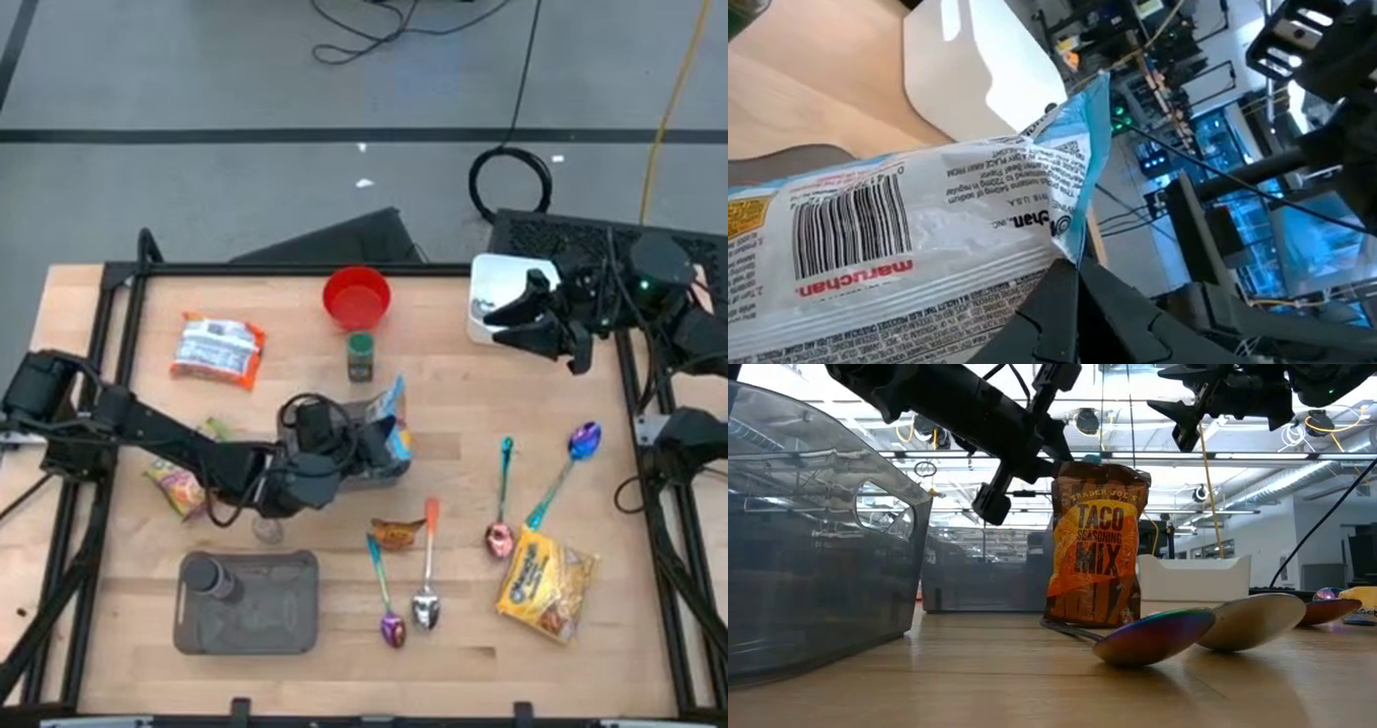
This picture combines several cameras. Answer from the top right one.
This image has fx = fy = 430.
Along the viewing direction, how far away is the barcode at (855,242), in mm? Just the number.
105
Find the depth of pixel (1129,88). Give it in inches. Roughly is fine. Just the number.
204
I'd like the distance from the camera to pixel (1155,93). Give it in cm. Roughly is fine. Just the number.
517
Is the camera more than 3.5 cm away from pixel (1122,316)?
yes
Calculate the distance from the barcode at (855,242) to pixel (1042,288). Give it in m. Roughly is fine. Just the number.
0.05
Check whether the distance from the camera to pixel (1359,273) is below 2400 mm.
yes
